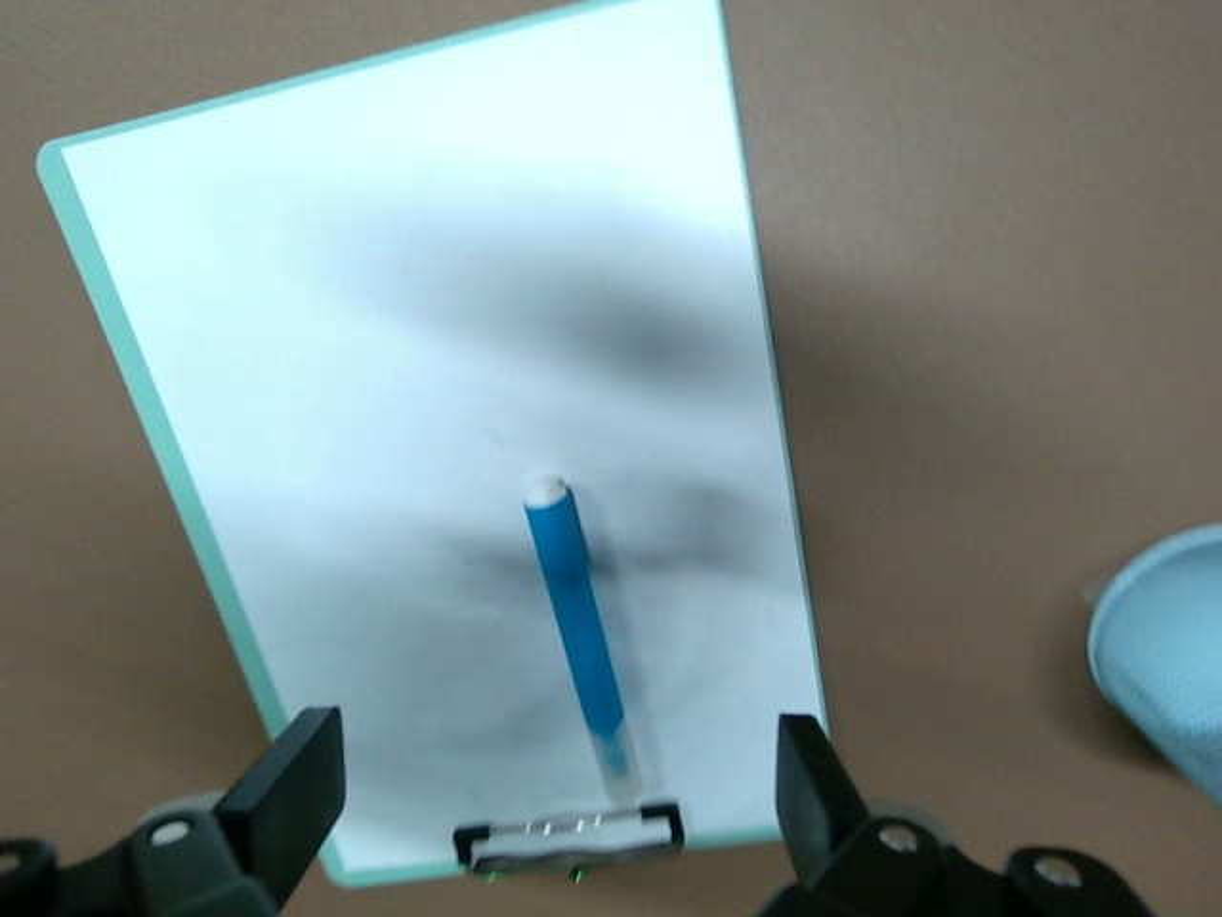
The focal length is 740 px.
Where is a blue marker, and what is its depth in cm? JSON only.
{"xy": [554, 520], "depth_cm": 25.1}
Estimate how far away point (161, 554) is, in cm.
28.0
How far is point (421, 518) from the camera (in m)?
0.267
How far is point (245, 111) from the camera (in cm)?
22.9
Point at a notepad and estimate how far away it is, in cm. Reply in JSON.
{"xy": [405, 285], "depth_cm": 24.2}
